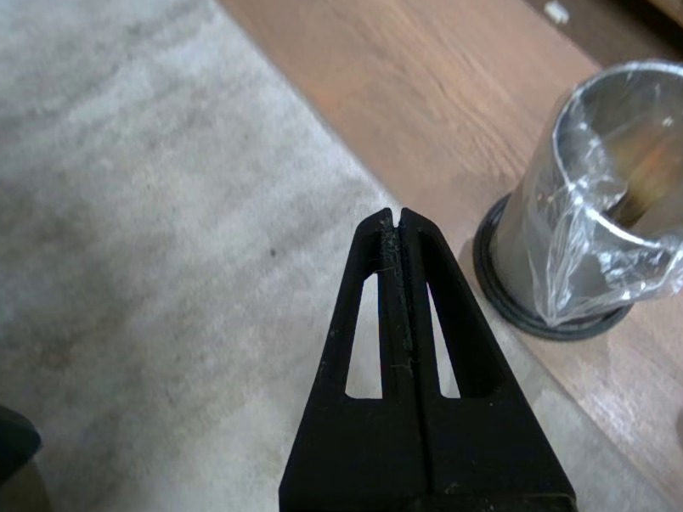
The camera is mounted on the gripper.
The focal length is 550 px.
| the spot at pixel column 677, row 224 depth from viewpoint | 555 mm |
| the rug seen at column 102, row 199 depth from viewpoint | 856 mm |
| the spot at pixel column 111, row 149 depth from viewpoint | 889 mm |
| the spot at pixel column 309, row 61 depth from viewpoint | 956 mm |
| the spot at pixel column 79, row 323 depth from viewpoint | 782 mm |
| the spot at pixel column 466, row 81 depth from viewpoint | 932 mm |
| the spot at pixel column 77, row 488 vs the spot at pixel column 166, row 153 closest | the spot at pixel column 77, row 488 |
